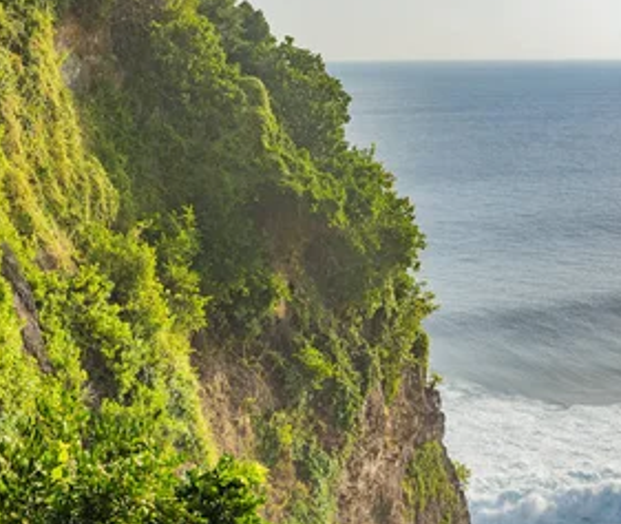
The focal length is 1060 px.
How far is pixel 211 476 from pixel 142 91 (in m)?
19.1

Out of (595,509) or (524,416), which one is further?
(524,416)

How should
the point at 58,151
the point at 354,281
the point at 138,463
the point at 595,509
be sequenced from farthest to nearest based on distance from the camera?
the point at 595,509, the point at 354,281, the point at 58,151, the point at 138,463

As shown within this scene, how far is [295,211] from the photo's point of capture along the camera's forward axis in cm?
2960

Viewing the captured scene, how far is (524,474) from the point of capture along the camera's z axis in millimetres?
45258

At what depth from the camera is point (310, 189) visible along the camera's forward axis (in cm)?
2969

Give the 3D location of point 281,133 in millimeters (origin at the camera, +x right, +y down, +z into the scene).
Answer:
(-860, -3798, 31241)

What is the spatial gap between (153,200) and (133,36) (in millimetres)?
4713

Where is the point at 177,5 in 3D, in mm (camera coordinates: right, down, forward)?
(-3700, -7169, 29098)

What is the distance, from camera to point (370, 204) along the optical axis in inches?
1242

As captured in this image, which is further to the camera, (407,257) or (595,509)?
(595,509)

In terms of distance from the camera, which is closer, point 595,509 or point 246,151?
point 246,151

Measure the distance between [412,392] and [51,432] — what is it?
22.1 metres

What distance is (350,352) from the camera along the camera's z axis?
3108cm

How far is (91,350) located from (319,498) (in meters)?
9.21

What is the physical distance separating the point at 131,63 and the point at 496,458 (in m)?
26.1

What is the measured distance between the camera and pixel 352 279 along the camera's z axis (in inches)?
1208

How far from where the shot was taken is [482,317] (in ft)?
213

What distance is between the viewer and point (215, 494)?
36.3 feet

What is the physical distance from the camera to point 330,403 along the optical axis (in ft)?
96.9

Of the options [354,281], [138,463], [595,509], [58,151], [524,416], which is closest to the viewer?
[138,463]

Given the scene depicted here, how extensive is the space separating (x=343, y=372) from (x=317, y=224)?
4.21 m

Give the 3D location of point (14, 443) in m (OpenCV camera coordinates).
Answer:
(-3.58, 2.19, 12.68)
